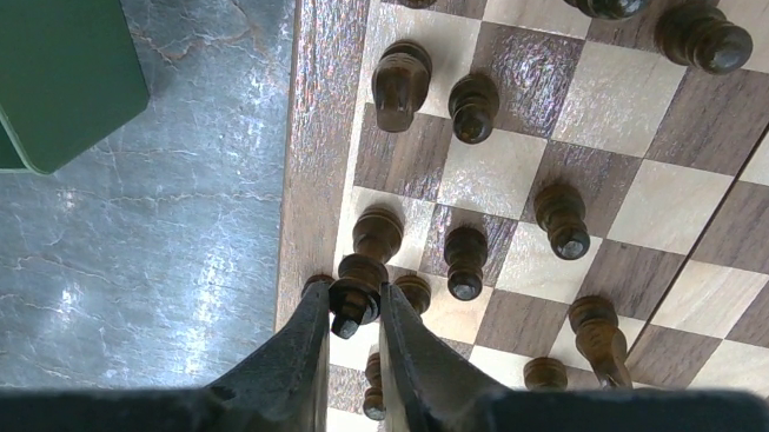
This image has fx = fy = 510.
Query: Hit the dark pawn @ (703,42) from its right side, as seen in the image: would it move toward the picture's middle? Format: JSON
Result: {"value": "yes"}
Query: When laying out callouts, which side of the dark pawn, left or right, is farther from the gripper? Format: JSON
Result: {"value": "right"}
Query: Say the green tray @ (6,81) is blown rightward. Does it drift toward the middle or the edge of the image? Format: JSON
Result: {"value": "the middle"}
